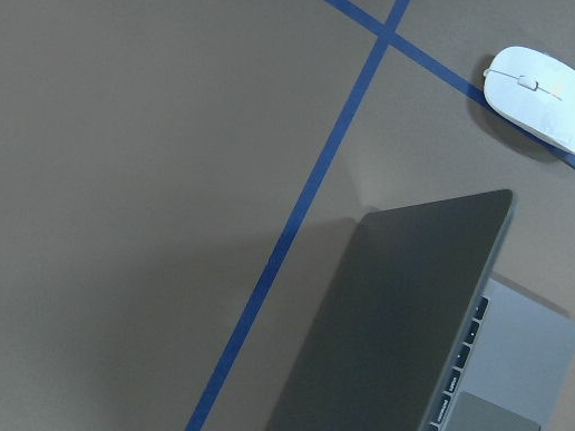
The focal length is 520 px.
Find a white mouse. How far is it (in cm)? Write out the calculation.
Location: (544, 98)
Edges: (526, 130), (565, 64)
Span in the image = sqrt((565 - 526)^2 + (130 - 64)^2) = 77 px
Real span: about 6.0 cm
Depth = focal length * real span / span in the image = 520 * 6.0 / 77 = 40.5 cm
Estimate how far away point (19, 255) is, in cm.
30.3
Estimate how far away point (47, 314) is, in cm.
30.7
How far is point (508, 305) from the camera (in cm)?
39.3
